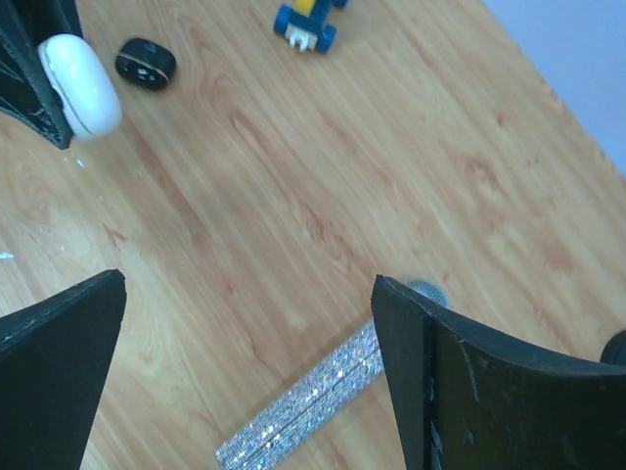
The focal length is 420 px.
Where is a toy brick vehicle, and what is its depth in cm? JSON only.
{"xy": [300, 24], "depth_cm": 41.1}
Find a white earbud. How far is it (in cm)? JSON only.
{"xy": [79, 78], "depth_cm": 21.1}
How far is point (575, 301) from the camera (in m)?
0.43
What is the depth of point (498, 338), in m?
0.09
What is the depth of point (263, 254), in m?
0.39
